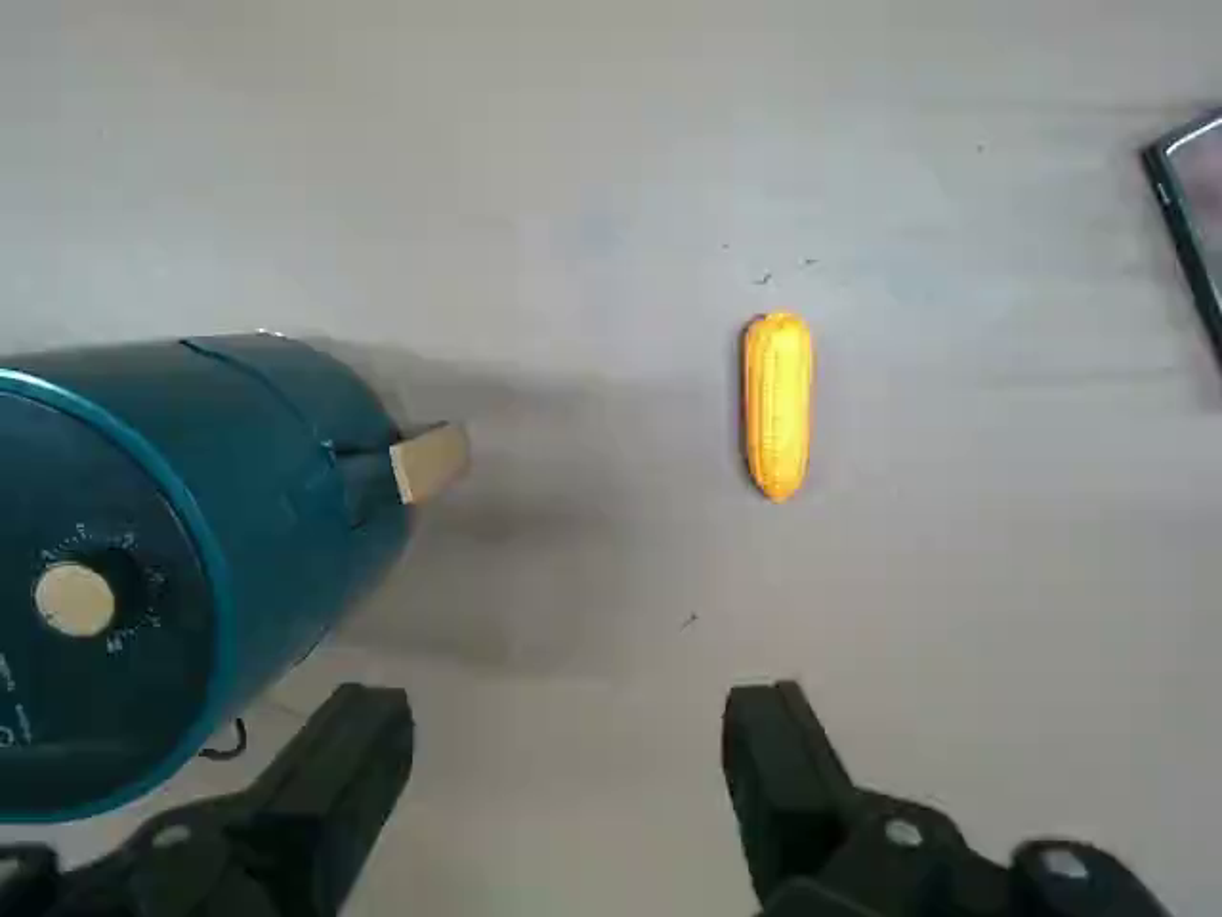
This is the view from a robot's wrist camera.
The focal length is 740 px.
With image x growing to the right, if the target is the corn at 778,362 and the gripper is at the tan handle at 430,459, is the error (target x minus gripper x) negative or positive? -> positive
If a scanner bar swept this photo starting at its right side, which would it pass over sooner, the tan handle at 430,459 or the corn at 778,362? -> the corn
